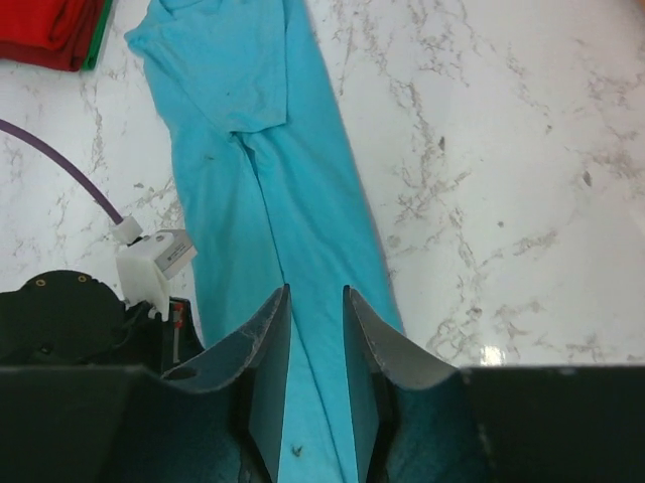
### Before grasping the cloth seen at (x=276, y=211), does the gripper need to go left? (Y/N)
Y

